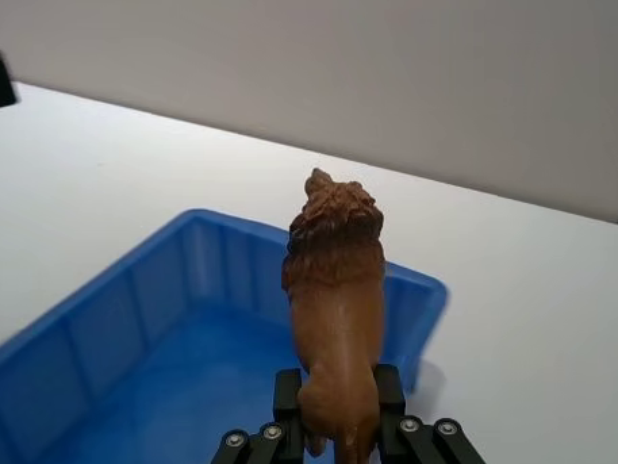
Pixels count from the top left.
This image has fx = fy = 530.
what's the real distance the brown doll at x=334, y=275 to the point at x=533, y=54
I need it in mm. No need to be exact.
It's about 391 mm.
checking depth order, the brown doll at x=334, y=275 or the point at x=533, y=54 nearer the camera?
Going with the brown doll at x=334, y=275.
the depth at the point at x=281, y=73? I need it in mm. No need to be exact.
Roughly 578 mm from the viewpoint.
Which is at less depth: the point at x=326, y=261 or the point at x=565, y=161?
Looks like the point at x=326, y=261.
